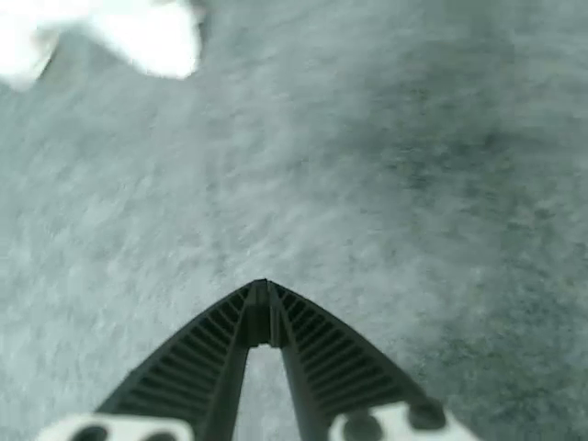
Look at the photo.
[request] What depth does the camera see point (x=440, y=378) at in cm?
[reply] 21.2 centimetres
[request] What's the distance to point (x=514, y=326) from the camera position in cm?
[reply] 20.6 centimetres
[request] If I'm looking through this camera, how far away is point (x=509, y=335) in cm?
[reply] 20.7 centimetres
